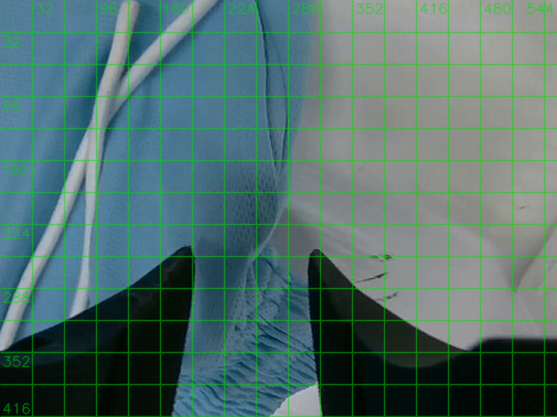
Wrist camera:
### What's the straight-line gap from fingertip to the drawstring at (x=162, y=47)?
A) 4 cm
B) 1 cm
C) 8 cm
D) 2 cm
C

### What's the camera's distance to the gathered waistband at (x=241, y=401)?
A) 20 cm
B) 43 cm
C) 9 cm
A

